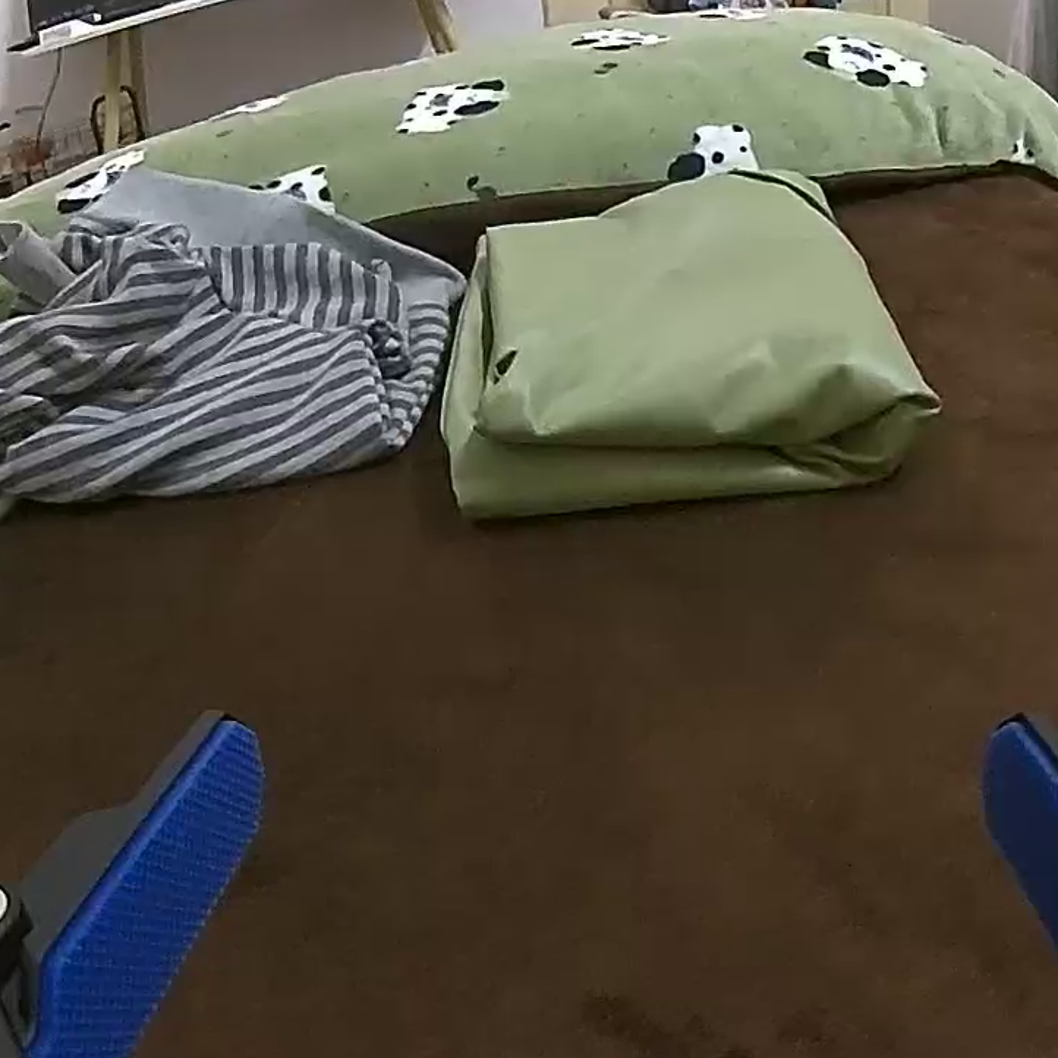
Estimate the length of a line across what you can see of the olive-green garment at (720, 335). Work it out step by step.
True span ≈ 27.0 cm
Endpoints: (453, 359), (890, 320)
Apparent span = sqrt((890 - 453)^2 + (359 - 320)^2) = 439 px
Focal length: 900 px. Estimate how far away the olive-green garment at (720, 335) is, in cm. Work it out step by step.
Distance = focal length * true span / apparent span = 900 * 27.0 / 439 = 55.4 cm
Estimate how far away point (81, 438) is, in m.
0.529
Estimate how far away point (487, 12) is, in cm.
197.8
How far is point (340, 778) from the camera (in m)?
0.365
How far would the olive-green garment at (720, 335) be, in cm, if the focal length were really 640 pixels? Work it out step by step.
Distance = focal length * true span / apparent span = 640 * 27.0 / 439 = 39.4 cm
